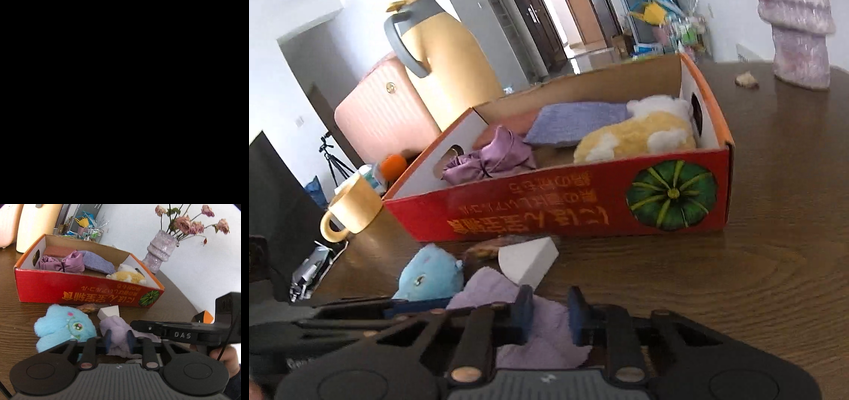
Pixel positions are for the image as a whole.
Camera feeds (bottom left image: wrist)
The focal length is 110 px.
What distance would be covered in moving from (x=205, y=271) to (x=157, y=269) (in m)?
0.30

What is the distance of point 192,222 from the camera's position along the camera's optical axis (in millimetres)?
341

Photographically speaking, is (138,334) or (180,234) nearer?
(138,334)

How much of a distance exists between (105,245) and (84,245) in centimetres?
7.5

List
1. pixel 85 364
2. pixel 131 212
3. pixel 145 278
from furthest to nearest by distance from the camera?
pixel 131 212, pixel 145 278, pixel 85 364

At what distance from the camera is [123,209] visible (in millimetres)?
1220

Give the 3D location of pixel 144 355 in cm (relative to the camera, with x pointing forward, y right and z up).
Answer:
(6.9, 1.7, -3.4)

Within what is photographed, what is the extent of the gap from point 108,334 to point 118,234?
5.019 feet

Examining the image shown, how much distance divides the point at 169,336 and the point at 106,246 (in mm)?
350

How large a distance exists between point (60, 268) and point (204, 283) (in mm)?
695

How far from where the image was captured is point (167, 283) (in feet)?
1.95

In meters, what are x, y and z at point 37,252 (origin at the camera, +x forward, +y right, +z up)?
(0.197, -0.199, 0.128)

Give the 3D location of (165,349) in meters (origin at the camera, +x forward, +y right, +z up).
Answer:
(0.076, 0.035, -0.034)

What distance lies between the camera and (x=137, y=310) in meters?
0.28

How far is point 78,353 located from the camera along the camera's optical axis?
8.5 centimetres

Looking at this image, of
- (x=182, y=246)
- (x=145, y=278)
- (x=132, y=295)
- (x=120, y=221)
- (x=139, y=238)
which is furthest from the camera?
(x=120, y=221)

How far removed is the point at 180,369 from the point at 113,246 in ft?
5.21

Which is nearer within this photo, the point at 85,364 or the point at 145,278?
the point at 85,364

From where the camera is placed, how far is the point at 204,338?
0.10 m

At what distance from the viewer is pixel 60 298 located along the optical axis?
179 mm

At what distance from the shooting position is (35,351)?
0.378ft

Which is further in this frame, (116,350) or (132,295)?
(132,295)

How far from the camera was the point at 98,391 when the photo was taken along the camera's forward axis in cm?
3.8
